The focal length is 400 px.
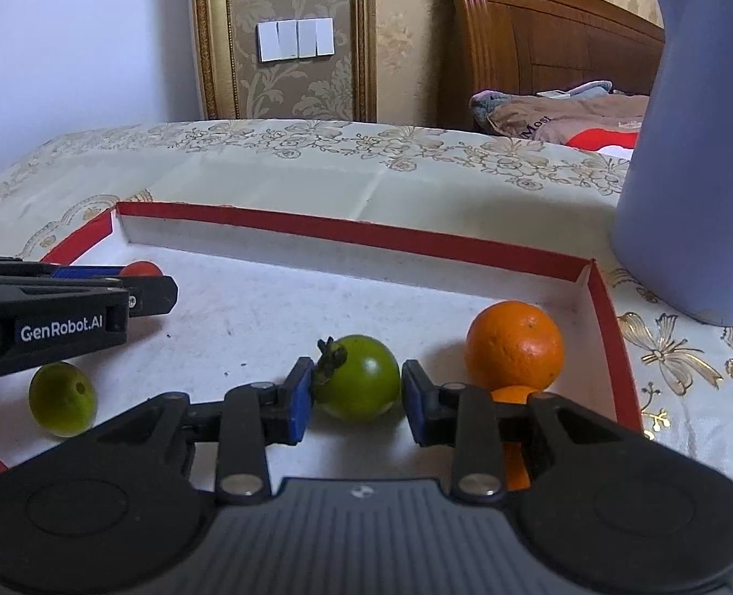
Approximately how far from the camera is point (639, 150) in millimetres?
235

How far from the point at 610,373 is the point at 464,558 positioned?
0.142 metres

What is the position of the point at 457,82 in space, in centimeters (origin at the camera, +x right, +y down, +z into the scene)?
(24.9, -57.4, 96.1)

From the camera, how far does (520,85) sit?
1002 millimetres

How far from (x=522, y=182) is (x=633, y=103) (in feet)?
3.981

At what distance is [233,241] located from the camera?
0.802 ft

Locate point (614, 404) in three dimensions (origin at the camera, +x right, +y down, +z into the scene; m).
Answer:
(0.102, 0.046, 0.141)

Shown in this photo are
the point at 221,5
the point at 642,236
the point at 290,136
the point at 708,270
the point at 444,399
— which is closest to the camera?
the point at 444,399

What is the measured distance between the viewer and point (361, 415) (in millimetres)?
130

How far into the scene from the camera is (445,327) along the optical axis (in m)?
0.204

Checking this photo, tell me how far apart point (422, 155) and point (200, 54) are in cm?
59.3

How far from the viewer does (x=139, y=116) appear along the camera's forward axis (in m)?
0.754

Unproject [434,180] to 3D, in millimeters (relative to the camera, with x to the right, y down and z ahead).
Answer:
(61, -103, 348)

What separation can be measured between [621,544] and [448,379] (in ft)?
0.458

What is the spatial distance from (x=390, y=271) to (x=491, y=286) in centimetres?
5.7

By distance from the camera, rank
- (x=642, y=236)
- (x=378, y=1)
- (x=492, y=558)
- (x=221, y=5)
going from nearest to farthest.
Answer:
(x=492, y=558) < (x=642, y=236) < (x=221, y=5) < (x=378, y=1)

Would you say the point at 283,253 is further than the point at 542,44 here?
No

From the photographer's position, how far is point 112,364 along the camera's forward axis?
0.183 meters

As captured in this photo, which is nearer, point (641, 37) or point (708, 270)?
point (708, 270)

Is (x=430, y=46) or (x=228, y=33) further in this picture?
(x=430, y=46)

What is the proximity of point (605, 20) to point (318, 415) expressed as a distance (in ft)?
5.678

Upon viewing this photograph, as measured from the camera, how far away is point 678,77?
0.561ft

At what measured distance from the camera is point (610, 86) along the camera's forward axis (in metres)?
1.162
